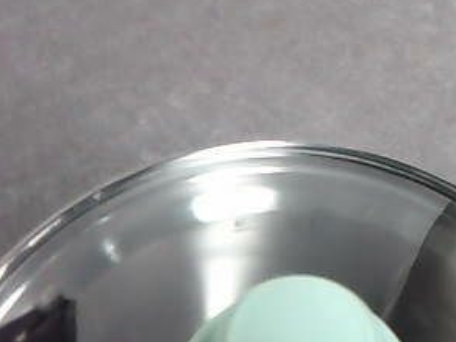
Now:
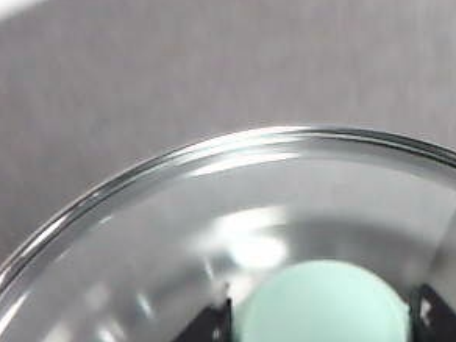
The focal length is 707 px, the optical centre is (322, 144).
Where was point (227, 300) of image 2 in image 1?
moved
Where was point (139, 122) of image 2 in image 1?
[121, 72]
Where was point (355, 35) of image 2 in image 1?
out of view
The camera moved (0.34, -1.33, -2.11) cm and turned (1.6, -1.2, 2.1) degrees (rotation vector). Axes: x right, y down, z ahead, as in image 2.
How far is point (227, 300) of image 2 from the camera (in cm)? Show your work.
In image 1: it moved, so can't triangulate
Depth ≈ 11.6 cm
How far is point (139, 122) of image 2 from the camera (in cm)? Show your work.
In image 1: (121, 72)
Lens distortion: small
With the camera's turn undone = (121, 72) rotated by (-1.6, 1.2, -2.1) degrees = (135, 99)
Parallax in y = 99 − 122 = -23 px
Pixels from centre = 99 − 144 = -45 px
Depth = (focal length × move down − pixels from centre × move ahead) ÷ parallax = (707 × (-1.33) − (-45) × (-2.11)) ÷ (-23) = (-940.31 − 94.95) ÷ (-23) = -1035.26 ÷ (-23) = 45.0 cm
